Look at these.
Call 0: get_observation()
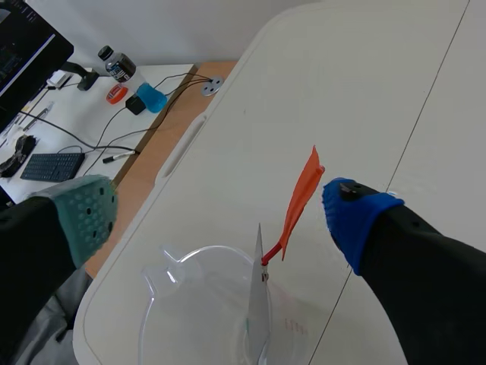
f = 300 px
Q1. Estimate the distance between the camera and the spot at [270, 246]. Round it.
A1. That's 0.28 metres.

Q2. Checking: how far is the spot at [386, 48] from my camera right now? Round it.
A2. 0.32 metres, roughly.

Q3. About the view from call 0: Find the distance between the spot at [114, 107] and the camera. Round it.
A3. I'd estimate 1.11 metres.

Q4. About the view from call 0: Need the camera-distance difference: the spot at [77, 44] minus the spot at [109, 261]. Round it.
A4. Something like 1.00 metres.

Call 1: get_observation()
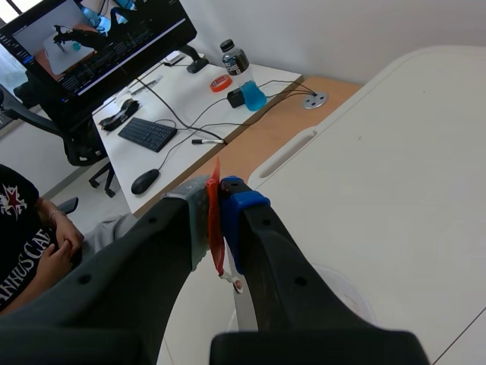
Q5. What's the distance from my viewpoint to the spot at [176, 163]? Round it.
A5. Roughly 0.97 metres from the viewpoint.

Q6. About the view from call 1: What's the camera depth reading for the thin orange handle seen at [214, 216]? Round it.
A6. Looks like 0.12 metres.

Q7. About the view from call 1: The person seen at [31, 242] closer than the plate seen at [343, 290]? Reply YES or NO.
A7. NO

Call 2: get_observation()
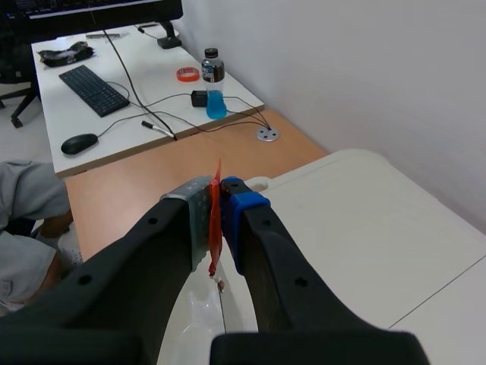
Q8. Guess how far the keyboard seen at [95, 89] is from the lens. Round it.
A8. It's about 1.13 metres away.

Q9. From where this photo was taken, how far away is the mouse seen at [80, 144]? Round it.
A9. Depth: 0.89 metres.

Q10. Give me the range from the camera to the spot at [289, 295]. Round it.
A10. Maybe 0.06 metres.

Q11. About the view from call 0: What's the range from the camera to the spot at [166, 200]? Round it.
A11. Roughly 0.37 metres.

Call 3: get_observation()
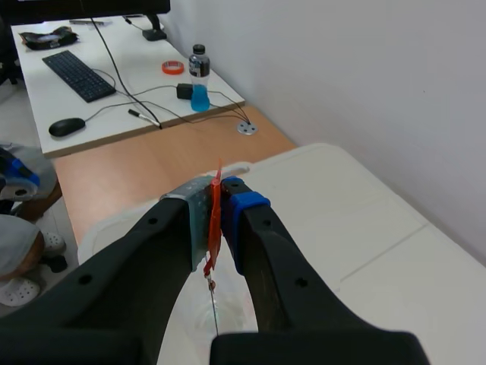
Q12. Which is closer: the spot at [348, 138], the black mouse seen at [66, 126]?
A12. The spot at [348, 138] is closest.

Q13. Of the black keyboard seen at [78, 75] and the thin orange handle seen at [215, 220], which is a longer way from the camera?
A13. Probably the black keyboard.

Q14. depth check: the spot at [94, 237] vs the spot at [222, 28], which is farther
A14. I'd go with the spot at [222, 28].

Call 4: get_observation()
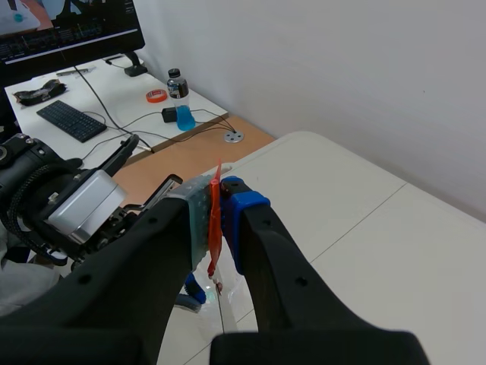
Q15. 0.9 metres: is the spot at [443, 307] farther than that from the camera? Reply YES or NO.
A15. NO

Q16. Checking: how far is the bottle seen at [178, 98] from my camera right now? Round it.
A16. Roughly 1.06 metres.

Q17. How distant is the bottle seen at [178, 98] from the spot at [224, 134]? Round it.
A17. approx 0.21 metres

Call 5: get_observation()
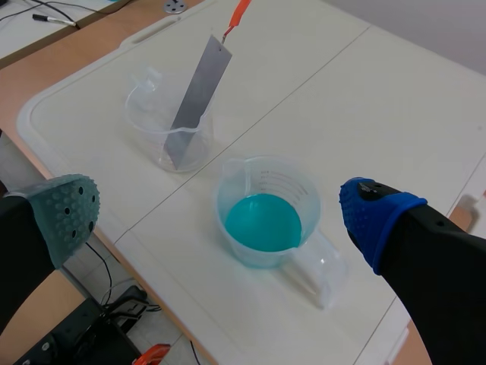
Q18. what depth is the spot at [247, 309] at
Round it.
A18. That's 0.29 metres.

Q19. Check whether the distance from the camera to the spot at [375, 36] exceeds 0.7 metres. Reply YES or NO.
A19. NO

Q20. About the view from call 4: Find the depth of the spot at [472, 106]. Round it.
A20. Around 0.52 metres.

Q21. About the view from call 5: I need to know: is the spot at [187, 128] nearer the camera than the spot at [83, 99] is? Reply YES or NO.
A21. YES

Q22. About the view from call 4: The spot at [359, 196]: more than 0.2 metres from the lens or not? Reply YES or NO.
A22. YES

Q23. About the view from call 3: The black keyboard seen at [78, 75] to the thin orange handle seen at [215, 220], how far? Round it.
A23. Roughly 1.29 metres in a straight line.

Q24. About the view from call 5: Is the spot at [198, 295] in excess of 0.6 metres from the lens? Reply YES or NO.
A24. NO

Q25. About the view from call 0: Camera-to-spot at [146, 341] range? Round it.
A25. Roughly 0.29 metres.

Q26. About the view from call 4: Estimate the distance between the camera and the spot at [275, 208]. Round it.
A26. Its depth is about 0.54 metres.

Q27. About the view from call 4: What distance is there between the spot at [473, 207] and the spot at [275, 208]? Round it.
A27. ~0.42 metres

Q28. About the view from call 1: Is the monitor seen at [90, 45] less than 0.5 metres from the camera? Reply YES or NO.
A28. NO

